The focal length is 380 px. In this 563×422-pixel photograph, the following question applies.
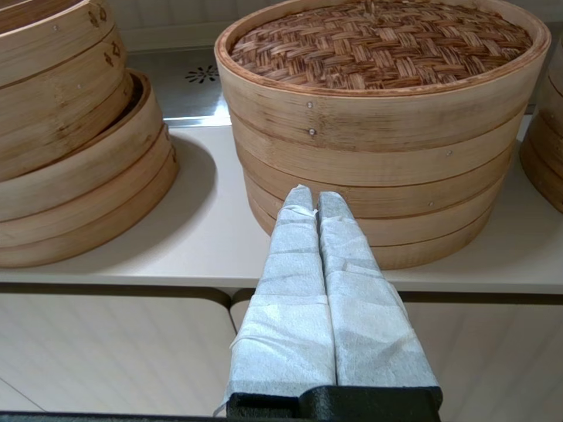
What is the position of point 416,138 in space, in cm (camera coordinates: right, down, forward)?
(8.6, -4.7, 24.4)

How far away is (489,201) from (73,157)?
0.36 metres

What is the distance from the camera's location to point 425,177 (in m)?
0.27

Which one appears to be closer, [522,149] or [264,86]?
[264,86]

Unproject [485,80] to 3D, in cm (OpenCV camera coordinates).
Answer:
(12.4, -7.9, 23.1)

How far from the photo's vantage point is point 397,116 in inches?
9.20

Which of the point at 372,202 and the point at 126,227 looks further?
the point at 126,227

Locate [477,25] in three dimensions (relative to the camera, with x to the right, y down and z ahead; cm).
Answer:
(16.5, -15.6, 32.0)

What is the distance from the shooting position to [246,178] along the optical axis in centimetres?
35.1

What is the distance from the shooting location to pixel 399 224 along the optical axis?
0.974 feet

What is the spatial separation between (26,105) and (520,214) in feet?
1.46

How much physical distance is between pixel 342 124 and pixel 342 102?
1.5cm

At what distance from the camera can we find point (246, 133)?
295 millimetres

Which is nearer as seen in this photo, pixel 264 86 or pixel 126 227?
pixel 264 86

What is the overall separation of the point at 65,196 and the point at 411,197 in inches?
11.55

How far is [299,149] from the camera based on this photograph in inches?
10.52

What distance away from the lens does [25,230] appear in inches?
13.74

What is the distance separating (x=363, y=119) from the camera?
0.778 feet

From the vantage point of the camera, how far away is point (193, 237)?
0.39m

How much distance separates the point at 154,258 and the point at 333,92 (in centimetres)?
24.3

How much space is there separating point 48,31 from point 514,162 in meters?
0.47
